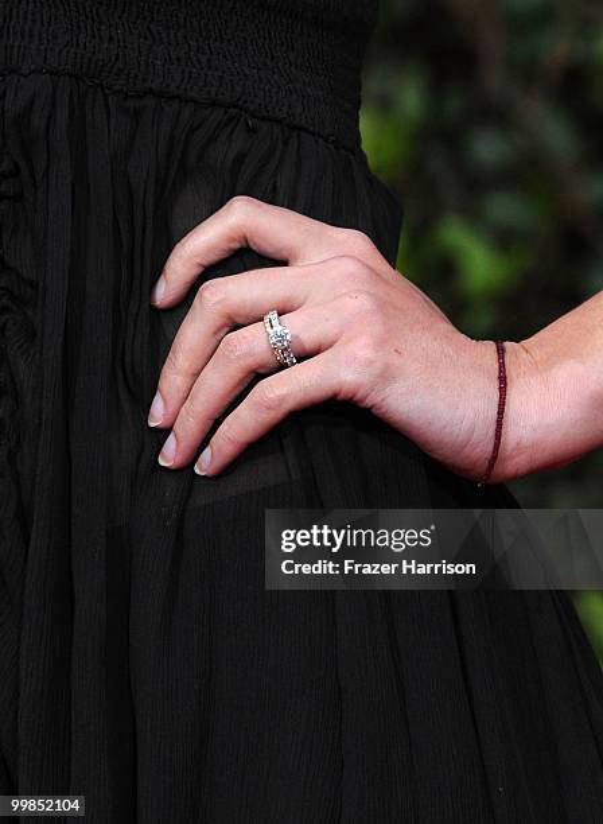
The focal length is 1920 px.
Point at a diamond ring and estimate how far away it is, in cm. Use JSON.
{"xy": [279, 339], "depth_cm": 72.9}
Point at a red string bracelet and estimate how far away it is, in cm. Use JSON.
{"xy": [498, 412], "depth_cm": 76.5}
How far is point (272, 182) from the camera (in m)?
0.760
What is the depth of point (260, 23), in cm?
75.8
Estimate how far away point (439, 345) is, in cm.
75.4
